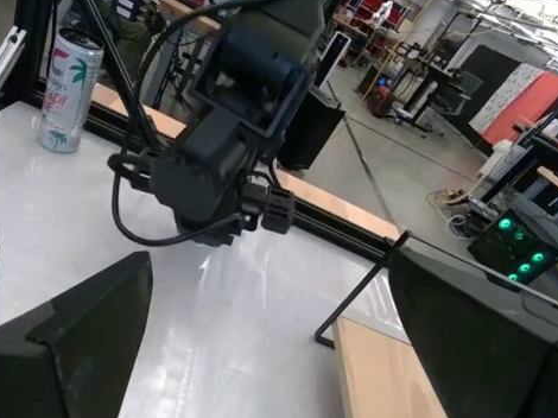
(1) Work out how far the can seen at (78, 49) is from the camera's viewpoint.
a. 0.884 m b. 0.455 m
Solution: b
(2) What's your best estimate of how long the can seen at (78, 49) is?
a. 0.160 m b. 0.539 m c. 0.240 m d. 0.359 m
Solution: a
